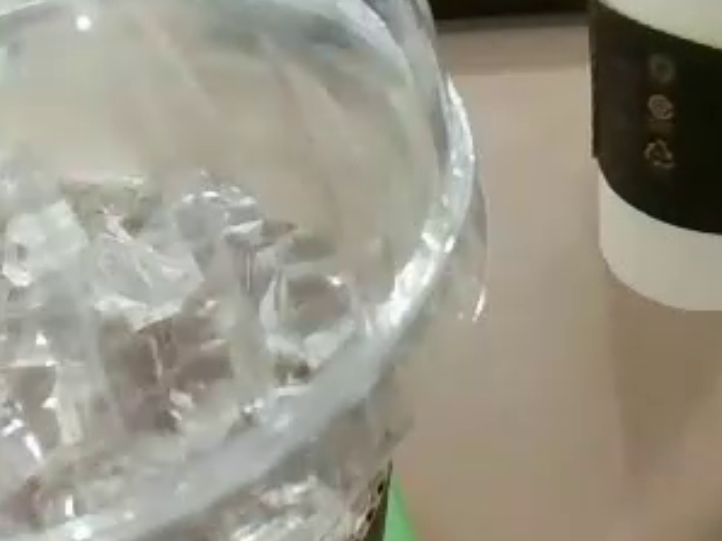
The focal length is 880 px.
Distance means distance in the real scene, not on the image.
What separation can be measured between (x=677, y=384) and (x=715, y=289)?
33 mm

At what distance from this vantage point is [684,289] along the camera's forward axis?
0.817 feet

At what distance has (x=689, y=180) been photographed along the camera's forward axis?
0.714 ft

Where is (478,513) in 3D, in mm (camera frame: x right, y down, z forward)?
(30, 60, 211)

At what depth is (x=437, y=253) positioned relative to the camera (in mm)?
83

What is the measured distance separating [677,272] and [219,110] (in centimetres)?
19.6

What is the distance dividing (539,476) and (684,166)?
0.087m

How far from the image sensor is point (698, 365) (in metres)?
0.237

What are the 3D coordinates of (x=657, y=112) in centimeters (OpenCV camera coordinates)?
(7.5, -3.8, 20.9)

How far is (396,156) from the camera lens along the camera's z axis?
0.275 ft

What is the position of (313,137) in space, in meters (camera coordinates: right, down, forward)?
(-0.004, -0.013, 0.083)

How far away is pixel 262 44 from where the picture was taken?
0.272ft

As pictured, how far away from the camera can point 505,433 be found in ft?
0.750

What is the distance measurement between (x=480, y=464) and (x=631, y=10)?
11.8cm

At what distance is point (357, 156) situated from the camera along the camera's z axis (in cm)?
8.3

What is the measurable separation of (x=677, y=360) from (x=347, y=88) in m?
0.186

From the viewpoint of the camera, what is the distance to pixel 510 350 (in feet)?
0.818
